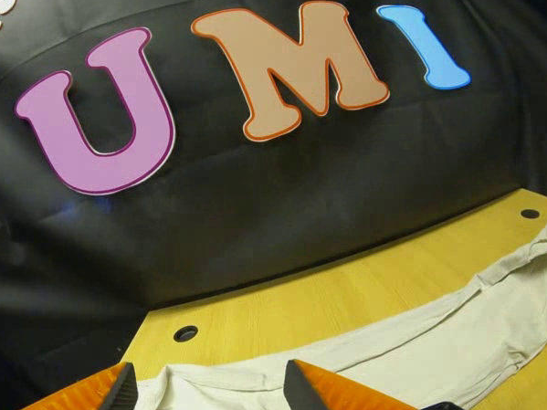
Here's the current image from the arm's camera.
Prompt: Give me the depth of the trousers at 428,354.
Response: Approx. 282 mm.

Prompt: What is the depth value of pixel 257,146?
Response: Approx. 517 mm.

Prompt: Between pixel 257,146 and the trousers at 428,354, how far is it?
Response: Approx. 455 mm.

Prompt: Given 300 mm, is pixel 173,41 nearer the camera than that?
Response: No.

